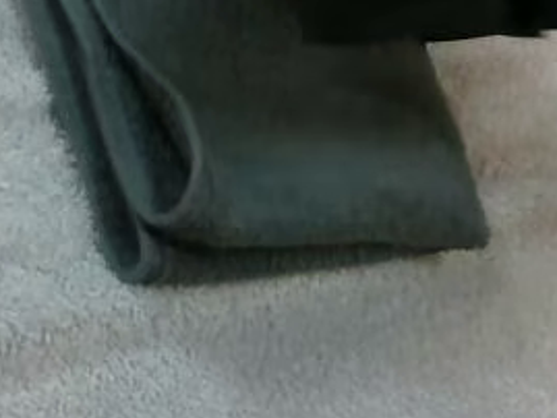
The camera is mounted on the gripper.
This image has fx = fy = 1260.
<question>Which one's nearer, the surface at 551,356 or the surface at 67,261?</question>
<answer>surface at 67,261</answer>
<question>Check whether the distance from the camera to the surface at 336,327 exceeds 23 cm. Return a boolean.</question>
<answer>true</answer>
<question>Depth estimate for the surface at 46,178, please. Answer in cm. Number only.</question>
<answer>34.0</answer>
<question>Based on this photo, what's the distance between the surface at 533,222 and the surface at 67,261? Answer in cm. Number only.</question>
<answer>20.1</answer>
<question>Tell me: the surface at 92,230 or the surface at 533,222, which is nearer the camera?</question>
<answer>surface at 92,230</answer>
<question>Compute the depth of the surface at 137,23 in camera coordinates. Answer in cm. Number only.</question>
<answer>37.3</answer>
